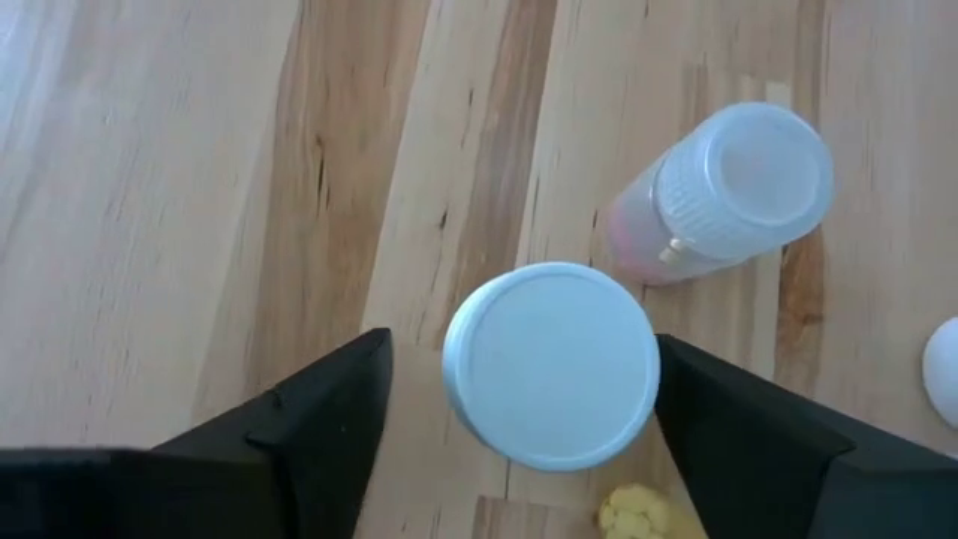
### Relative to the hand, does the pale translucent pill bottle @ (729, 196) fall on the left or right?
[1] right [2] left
[1] right

